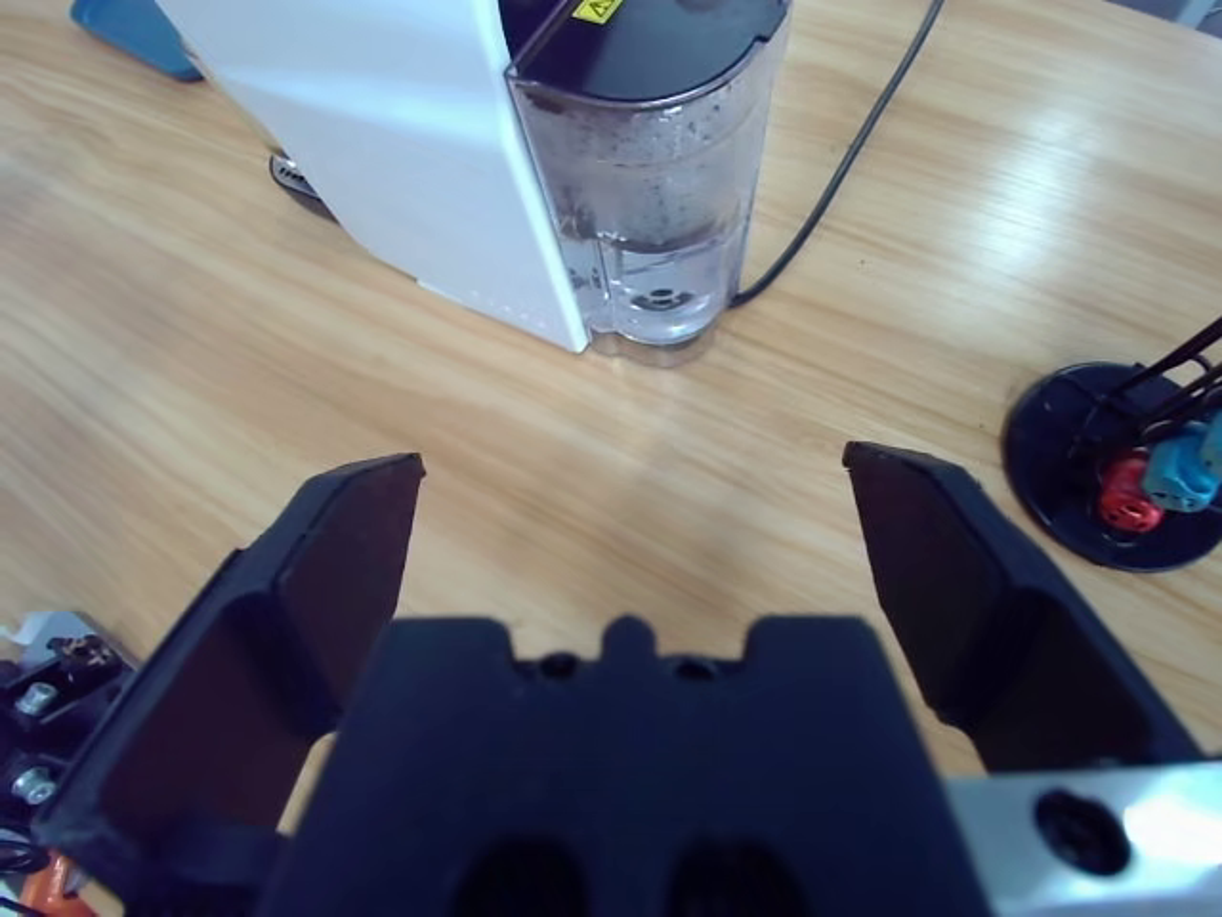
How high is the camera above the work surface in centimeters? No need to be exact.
29
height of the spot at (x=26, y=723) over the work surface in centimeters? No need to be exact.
4
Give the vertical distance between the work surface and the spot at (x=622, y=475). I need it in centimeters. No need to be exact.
0
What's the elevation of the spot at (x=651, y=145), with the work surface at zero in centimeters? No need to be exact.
15
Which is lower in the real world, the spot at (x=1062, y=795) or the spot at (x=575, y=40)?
spot at (x=575, y=40)
